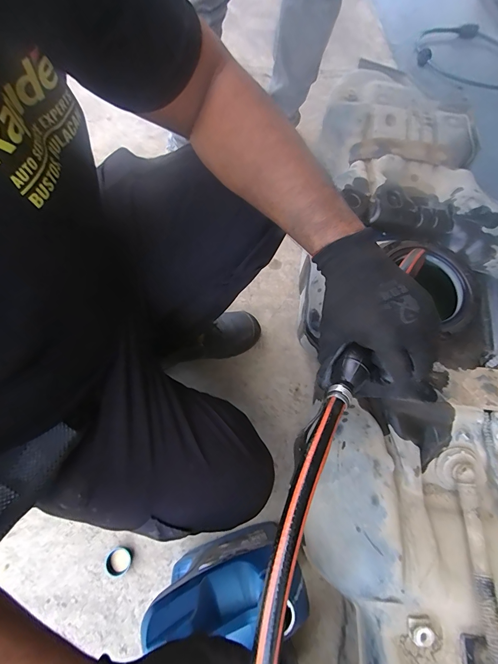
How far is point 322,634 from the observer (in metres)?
0.591

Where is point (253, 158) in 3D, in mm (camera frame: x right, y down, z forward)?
(4, -166, 313)

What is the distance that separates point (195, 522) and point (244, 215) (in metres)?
0.406

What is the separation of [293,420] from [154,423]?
15.69 inches

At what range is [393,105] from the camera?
0.852 metres

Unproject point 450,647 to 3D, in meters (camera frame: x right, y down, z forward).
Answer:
(0.260, 0.407, 0.421)

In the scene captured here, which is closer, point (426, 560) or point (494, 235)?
point (426, 560)

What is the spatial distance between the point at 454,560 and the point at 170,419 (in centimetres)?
41.6

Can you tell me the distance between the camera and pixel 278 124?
32.1 centimetres

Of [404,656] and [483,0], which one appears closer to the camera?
[404,656]

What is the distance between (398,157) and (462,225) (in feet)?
0.707

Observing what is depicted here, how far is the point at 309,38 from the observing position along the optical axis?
72.0 cm

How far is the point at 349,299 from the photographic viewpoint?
30.3 centimetres

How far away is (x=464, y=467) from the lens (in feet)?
1.460

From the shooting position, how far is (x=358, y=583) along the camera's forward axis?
420 millimetres

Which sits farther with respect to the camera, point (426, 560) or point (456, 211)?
point (456, 211)

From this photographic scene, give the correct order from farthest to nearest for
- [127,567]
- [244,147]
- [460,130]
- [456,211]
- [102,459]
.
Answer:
[460,130], [456,211], [127,567], [102,459], [244,147]

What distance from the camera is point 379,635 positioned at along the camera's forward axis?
0.437m

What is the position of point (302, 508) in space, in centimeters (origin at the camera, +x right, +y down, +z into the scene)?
(3.9, 12.9, 23.9)

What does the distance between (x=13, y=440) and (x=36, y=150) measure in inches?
10.71

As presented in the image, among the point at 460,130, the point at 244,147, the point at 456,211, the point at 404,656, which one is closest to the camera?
the point at 244,147

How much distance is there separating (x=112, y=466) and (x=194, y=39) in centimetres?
43.6

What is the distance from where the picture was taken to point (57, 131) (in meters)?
0.230
